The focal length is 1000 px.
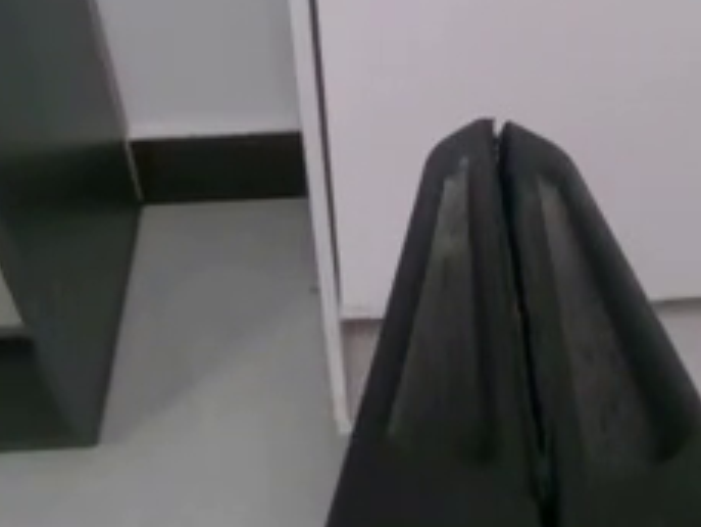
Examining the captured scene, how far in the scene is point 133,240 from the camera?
81.6cm

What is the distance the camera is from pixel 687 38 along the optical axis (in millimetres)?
460

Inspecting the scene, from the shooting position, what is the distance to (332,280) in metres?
0.57

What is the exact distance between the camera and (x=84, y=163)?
2.279 ft

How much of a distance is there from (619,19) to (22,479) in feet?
1.56

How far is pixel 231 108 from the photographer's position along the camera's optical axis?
78.9 centimetres

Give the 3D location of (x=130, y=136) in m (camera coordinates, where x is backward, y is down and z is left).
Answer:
(-0.805, -0.102, 0.173)

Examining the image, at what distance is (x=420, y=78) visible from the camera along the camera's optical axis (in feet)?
1.56

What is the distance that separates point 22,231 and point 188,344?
0.20 metres

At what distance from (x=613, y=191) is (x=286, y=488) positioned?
287mm

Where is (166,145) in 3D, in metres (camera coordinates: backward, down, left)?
(-0.807, -0.095, 0.145)

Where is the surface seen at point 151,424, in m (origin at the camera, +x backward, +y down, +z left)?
(-0.699, 0.108, 0.133)

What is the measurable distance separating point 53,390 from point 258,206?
266mm

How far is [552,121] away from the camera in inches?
19.46

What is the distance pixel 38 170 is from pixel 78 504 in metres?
0.21

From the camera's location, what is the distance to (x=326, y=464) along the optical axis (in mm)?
669

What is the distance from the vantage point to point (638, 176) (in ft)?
1.72
